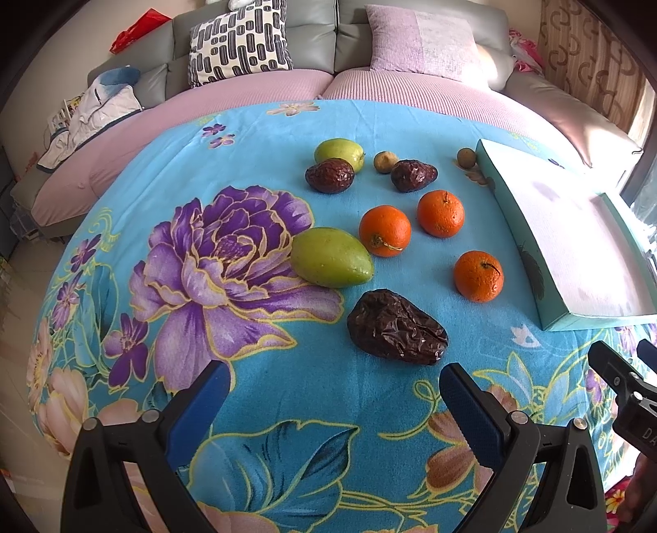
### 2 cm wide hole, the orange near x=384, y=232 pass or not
No

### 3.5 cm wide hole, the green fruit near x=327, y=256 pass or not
No

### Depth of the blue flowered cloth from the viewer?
17 cm

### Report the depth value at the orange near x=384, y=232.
16 cm

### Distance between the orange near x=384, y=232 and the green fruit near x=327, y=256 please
4 cm

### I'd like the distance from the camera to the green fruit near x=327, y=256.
14 cm

